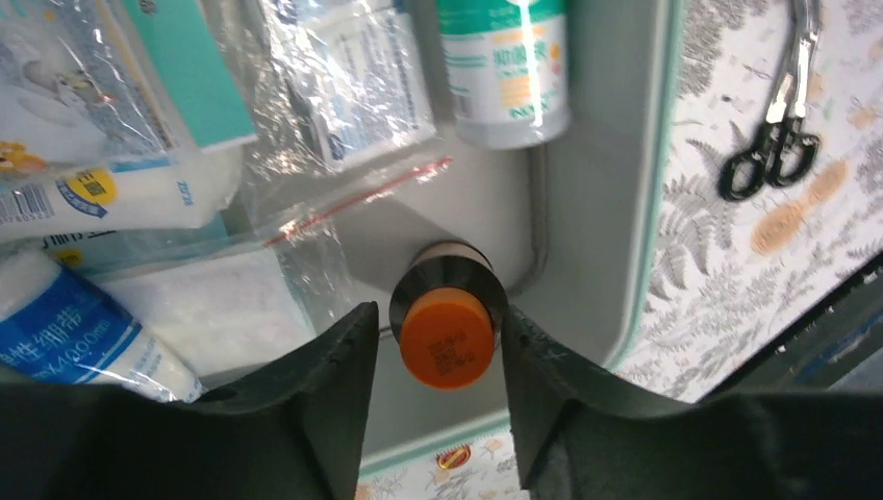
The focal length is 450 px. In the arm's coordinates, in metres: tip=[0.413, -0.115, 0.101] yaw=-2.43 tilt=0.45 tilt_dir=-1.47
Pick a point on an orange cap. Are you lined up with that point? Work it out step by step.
Orange cap: pixel (446, 339)
Spot straight below the gripper: (437, 311)
Offset right in the picture ≈ -0.002 m
Offset up in the picture ≈ 0.003 m
Picture right, in the arm's axes = (cos(yaw), sin(yaw)) = (cos(-2.43), sin(-2.43)) = (-0.757, -0.653)
Picture up, in the arm's axes = (-sin(yaw), cos(yaw)) = (0.653, -0.757)
Move = offset right × picture right + offset up × picture up = -0.002 × (-0.757, -0.653) + 0.003 × (0.653, -0.757) = (0.003, -0.001) m
New position = tip + move = (0.413, -0.115) + (0.003, -0.001) = (0.416, -0.116) m
Distance to move = √(0.003² + (-0.001)²) = 0.003 m
Lined up (within 0.02 m)? 0.003 < 0.02, so yes
